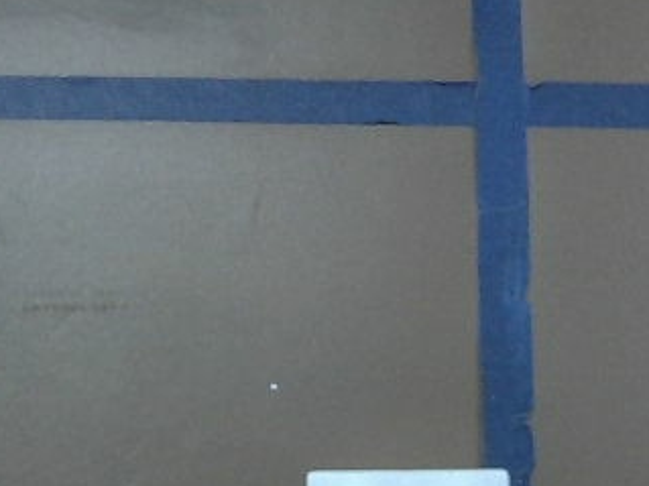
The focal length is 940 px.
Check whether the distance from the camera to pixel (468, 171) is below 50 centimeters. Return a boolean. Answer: True
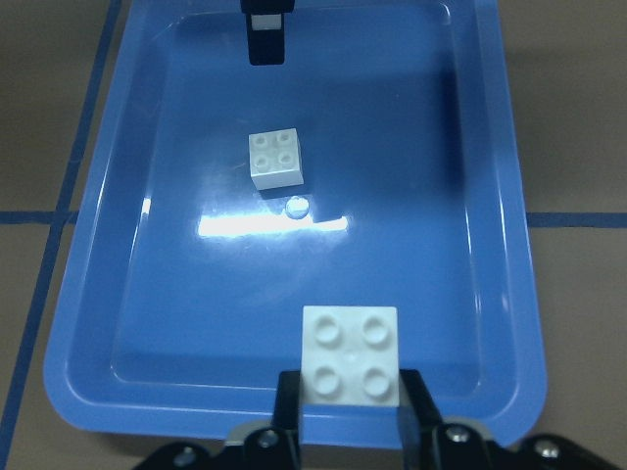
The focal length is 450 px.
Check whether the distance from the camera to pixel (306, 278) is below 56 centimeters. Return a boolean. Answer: True
